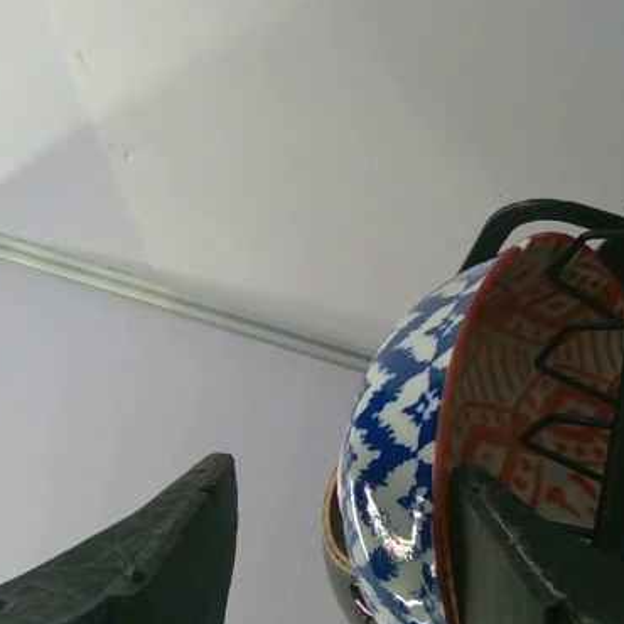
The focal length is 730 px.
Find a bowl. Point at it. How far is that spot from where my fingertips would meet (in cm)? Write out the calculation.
Where the fingertips would meet: at (340, 470), depth: about 14.9 cm
Bowl: at (441, 373), depth: about 14.1 cm
Forward = object depth - fingertip depth = 14.1 - 14.9 = -0.8 cm
Right of the fingertips: about 1.9 cm
Down from the fingertips: about -2.0 cm
Straight-line distance = sqrt(forward^2 + right^2 + down^2) = sqrt((-0.8)^2 + 1.9^2 + (-2.0)^2) = 2.9 cm
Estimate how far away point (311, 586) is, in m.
0.958
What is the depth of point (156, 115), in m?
0.587
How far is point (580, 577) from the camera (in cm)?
8.3
